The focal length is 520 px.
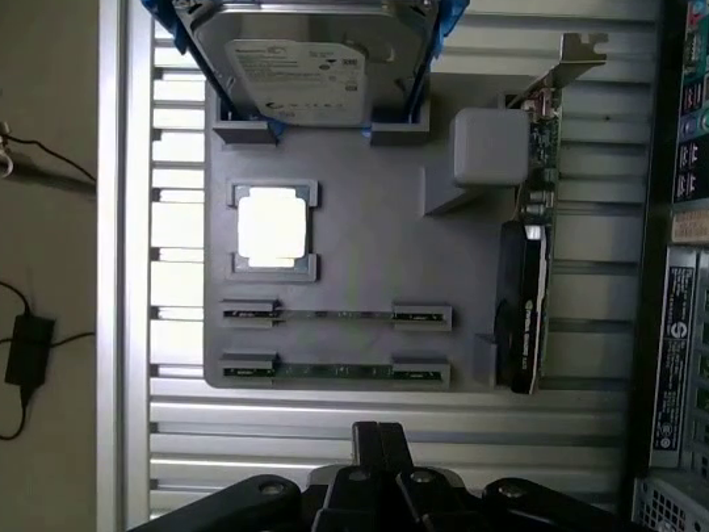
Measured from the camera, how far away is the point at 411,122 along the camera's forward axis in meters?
0.312

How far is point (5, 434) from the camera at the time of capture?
3.885 feet

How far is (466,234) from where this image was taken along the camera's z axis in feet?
1.114

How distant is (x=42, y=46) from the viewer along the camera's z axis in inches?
47.42

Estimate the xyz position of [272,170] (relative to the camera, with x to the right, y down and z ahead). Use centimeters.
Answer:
(-5.3, -6.2, 33.8)

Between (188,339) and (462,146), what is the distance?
23.2 centimetres

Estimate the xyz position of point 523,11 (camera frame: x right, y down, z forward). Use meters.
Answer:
(0.110, -0.166, 0.347)

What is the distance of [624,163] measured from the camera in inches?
13.77

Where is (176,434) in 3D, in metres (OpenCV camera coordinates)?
(-0.123, 0.117, 0.348)

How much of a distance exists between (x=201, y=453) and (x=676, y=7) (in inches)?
16.49

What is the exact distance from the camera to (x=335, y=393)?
34.6cm

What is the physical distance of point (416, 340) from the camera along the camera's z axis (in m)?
0.339

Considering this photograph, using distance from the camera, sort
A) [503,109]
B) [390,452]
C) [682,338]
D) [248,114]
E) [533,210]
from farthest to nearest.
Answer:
[682,338]
[248,114]
[533,210]
[503,109]
[390,452]

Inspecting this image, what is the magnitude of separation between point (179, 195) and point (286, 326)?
11.5 cm

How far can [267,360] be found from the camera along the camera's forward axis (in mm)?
322

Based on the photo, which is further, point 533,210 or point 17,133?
point 17,133

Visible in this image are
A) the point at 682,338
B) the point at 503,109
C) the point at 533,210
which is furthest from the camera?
the point at 682,338

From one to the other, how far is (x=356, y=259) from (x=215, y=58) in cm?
15.2

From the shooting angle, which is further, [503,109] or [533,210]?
[533,210]

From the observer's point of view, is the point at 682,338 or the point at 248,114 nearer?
the point at 248,114

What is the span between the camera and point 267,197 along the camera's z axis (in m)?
0.325

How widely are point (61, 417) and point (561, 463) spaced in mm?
1204

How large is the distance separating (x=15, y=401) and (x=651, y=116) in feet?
4.501
